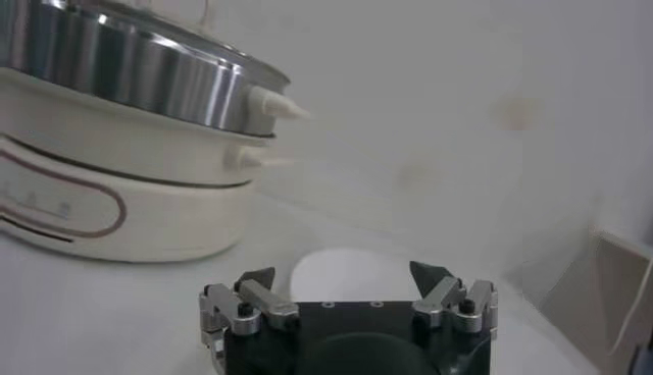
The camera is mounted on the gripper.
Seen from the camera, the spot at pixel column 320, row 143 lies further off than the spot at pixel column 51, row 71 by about 44.2 cm.
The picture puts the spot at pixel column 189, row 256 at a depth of 35.0 cm.
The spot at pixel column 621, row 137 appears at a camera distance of 65.0 cm.
